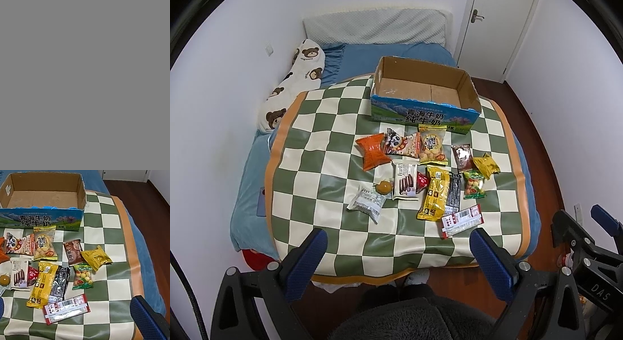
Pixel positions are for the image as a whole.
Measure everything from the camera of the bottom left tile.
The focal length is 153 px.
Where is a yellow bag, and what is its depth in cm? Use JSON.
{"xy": [96, 258], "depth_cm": 49.1}
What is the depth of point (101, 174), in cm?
199.5
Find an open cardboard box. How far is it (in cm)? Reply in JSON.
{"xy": [43, 209], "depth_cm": 47.2}
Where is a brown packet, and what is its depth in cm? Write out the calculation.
Location: (73, 252)
Opposite edges: (71, 240), (77, 264)
Apparent size = sqrt((77 - 71)**2 + (264 - 240)**2) = 25 px
True size ~ 8.6 cm
Distance from the camera = focal length * true size / apparent size = 153 * 8.6 / 25 = 52.6 cm
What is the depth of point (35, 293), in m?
0.441
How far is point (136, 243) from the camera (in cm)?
54.4
